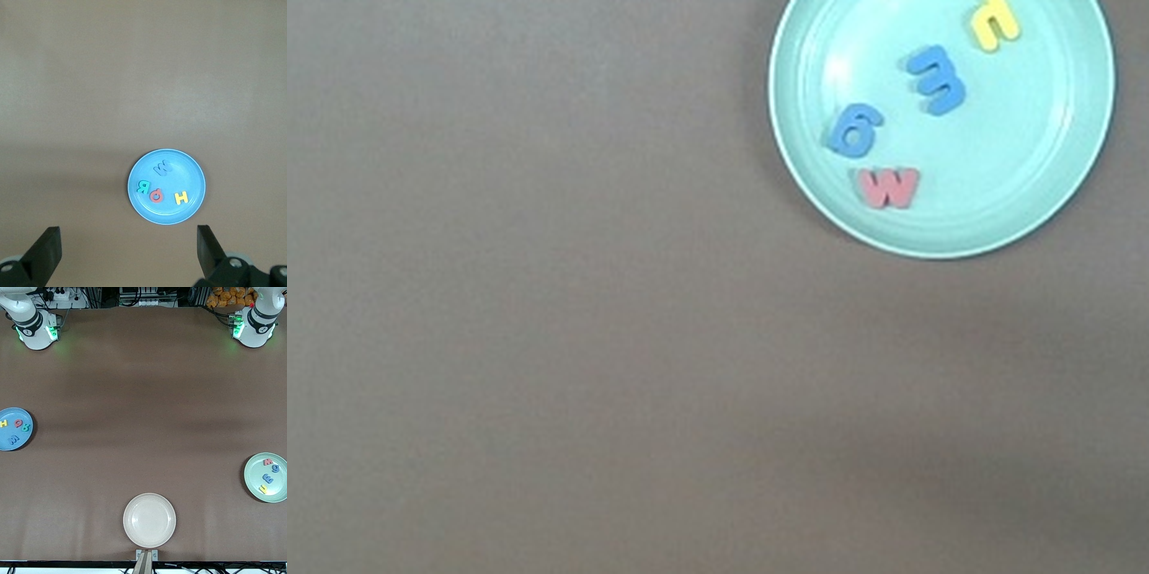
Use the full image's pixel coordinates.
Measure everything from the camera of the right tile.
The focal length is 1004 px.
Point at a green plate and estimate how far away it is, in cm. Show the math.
Pixel: (843, 50)
Edge pixels: (767, 83), (1116, 83)
Size in the image = 1116 − 767 = 349 px
Real size ≈ 20.2 cm
Distance from the camera = focal length × real size ÷ size in the image = 1004 × 20.2 ÷ 349 = 58.1 cm
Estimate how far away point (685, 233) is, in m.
0.62
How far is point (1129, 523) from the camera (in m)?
0.65
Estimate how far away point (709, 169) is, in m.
0.61
